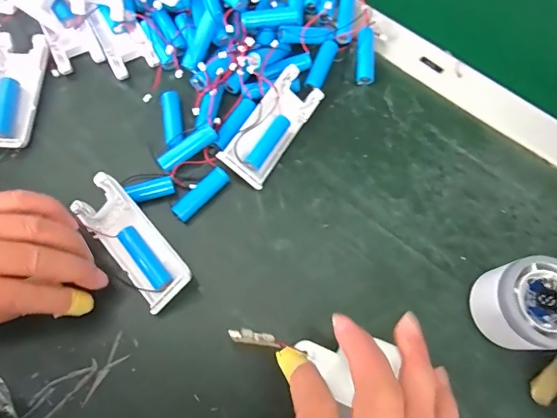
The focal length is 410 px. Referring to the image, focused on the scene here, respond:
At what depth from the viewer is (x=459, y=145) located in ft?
1.17

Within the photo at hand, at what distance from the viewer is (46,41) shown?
355mm

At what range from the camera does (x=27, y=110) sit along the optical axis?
13.38 inches

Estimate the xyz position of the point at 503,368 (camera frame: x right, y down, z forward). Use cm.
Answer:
(16.2, 11.5, 29.7)

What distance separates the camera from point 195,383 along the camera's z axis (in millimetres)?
286

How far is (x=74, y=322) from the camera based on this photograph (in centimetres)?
30.0

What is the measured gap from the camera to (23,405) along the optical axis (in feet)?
0.91

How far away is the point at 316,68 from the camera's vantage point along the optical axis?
1.212 feet

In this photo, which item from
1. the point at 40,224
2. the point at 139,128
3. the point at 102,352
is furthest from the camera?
the point at 139,128

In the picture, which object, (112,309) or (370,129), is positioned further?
(370,129)

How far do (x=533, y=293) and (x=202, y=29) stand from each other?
31.9 centimetres

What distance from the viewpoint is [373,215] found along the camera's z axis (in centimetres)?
33.3

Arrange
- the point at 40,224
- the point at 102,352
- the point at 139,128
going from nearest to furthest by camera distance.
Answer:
1. the point at 40,224
2. the point at 102,352
3. the point at 139,128

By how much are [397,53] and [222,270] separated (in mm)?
254

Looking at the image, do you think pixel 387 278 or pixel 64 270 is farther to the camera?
pixel 387 278

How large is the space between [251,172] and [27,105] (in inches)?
7.70

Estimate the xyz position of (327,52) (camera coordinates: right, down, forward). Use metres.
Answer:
(0.044, -0.142, 0.372)

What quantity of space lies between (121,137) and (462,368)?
0.32 metres

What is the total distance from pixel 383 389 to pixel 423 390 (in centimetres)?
2.3

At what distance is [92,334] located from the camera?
0.30 meters

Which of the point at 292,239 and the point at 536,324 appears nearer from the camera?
the point at 536,324

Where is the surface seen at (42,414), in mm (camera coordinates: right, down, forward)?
(-157, 137, 274)

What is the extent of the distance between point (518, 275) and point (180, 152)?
0.26m
